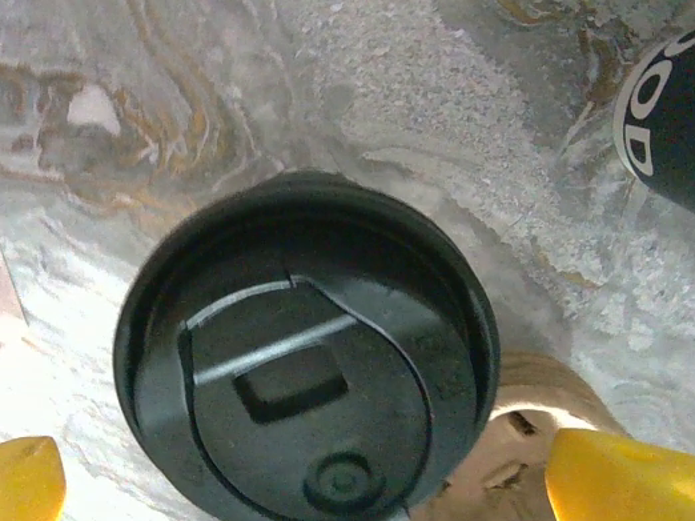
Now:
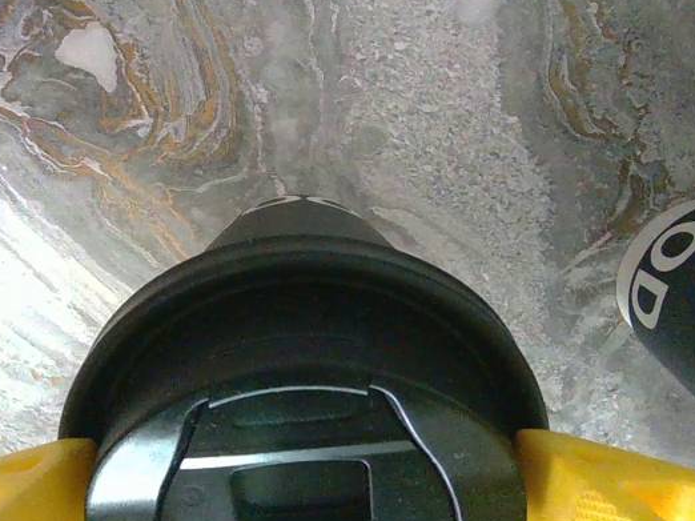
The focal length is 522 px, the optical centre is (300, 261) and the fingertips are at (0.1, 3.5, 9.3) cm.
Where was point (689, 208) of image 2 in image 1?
[657, 51]
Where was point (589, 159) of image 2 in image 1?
[545, 42]
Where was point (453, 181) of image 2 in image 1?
[425, 107]
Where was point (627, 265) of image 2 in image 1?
[617, 126]
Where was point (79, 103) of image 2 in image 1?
[97, 152]
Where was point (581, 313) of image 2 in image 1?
[592, 185]
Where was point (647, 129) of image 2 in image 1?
out of view
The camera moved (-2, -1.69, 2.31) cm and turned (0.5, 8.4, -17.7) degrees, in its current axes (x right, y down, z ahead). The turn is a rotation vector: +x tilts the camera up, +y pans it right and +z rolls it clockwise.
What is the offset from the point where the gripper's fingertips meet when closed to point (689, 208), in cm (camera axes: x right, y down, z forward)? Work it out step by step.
Same point in image 1: (657, 51)
Lens distortion: small
With the camera's turn undone = (657, 51) rotated by (-0.5, -8.4, 17.7) degrees = (595, 171)
Disparity in x = 595 - 689 = -94 px
Pixels from centre = 595 - 300 = 295 px
Depth = (focal length · move right - pixels from centre · move ahead) / disparity = (522 · (-2) - 295 · 2.31) / (-94) = (-1044 - 681.45) / (-94) = -1725.45 / (-94) = 18.4 cm
Right of the camera ≈ 13.9 cm
Down from the camera ≈ -1.9 cm
From the fingertips = (right, down, depth) - fingertips = (13.9, -1.9, 18.4) - (0.1, 3.5, 9.3) = (13.8, -5.4, 9.1) cm
Between the fingers? no
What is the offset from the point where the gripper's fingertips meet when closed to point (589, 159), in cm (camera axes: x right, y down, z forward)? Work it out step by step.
Same point in image 1: (545, 42)
Lens distortion: small
With the camera's turn undone = (545, 42) rotated by (-0.5, -8.4, 17.7) degrees = (507, 129)
Disparity in x = 507 - 589 = -82 px
Pixels from centre = 507 - 300 = 207 px
Depth = (focal length · move right - pixels from centre · move ahead) / disparity = (522 · (-2) - 207 · 2.31) / (-82) = (-1044 - 478.17) / (-82) = -1522.17 / (-82) = 18.6 cm
Right of the camera ≈ 10.5 cm
Down from the camera ≈ -3.7 cm
From the fingertips = (right, down, depth) - fingertips = (10.5, -3.7, 18.6) - (0.1, 3.5, 9.3) = (10.4, -7.2, 9.3) cm
Between the fingers? no
